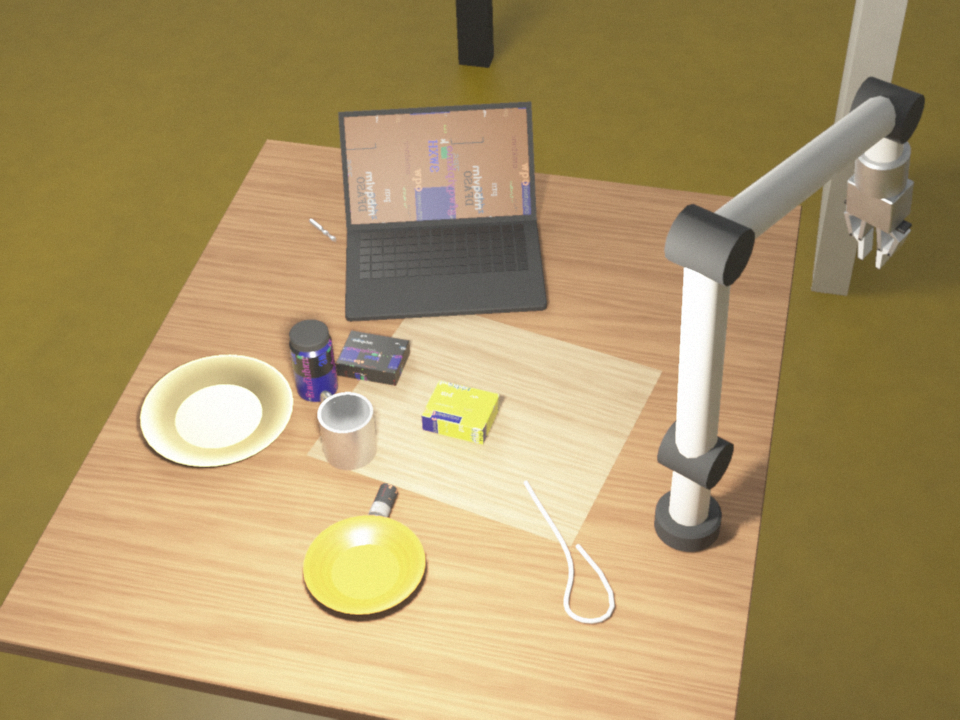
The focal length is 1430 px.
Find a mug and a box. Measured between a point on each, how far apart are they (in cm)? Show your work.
Mug: pixel (347, 418), depth ≈ 200.0 cm
Box: pixel (460, 412), depth ≈ 199.9 cm
Offset in the image plane ≈ 15.8 cm
Depth offset = 200.0 - 199.9 = 0.1 cm
Straight-line distance = √(offset in the image plane² + depth offset²) = √(15.8² + 0.1²) = 15.8 cm
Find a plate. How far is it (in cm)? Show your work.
Position in the image: (216, 410)
Edges: (144, 434), (288, 386)
Size in the image = √((288 - 144)² + (434 - 386)²) = 152 px
True size ≈ 21.3 cm
Distance from the camera = focal length × true size / size in the image = 1430 × 21.3 / 152 = 200.4 cm
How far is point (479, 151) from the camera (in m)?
2.299
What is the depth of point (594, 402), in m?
2.047
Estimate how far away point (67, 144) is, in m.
4.101
